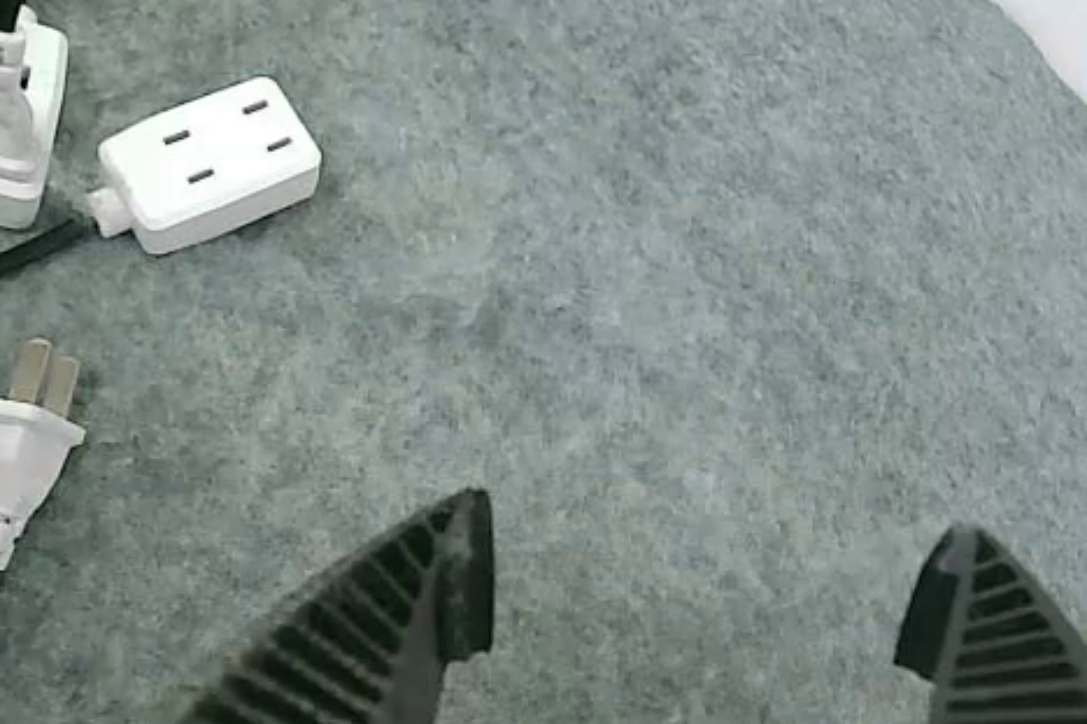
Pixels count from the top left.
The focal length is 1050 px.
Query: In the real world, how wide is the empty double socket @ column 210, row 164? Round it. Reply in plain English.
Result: The empty double socket @ column 210, row 164 is approximately 3 centimeters in width.
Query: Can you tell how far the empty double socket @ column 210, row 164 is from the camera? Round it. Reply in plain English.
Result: From the viewpoint of this photo, the empty double socket @ column 210, row 164 is 26 centimeters away.
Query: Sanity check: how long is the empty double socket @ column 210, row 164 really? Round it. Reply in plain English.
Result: The overall length of the empty double socket @ column 210, row 164 works out to 5 centimeters.
